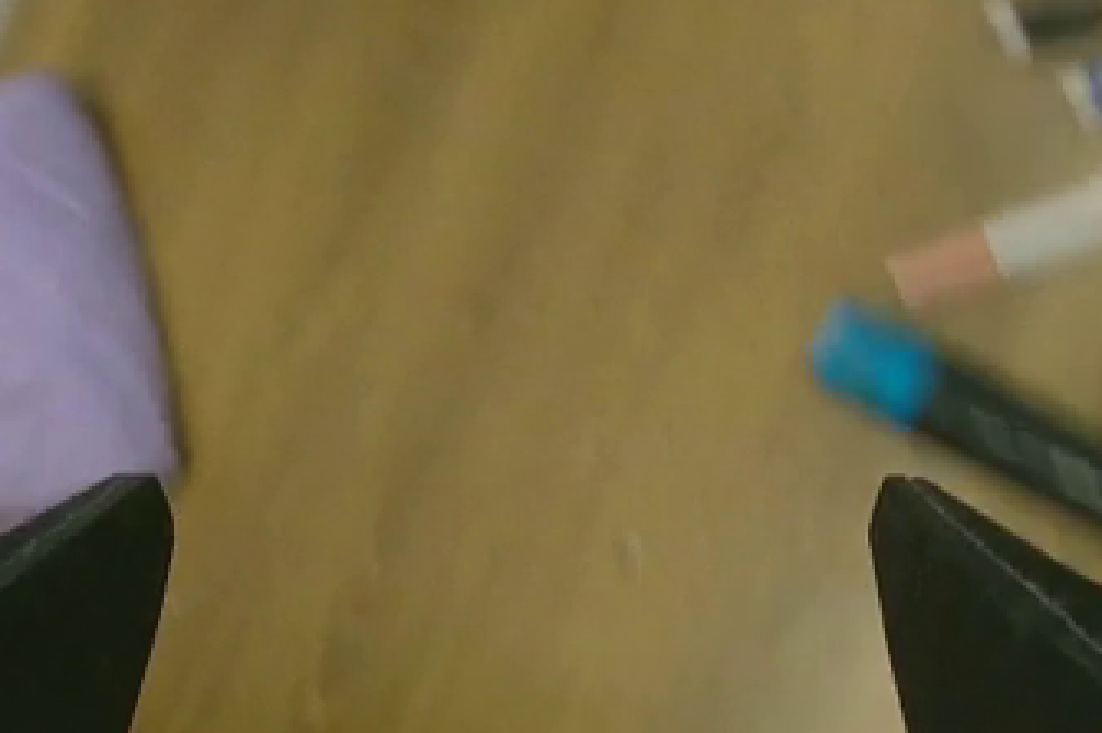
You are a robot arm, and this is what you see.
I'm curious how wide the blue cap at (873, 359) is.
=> About 2.7 centimeters.
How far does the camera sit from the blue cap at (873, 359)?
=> About 40.2 centimeters.
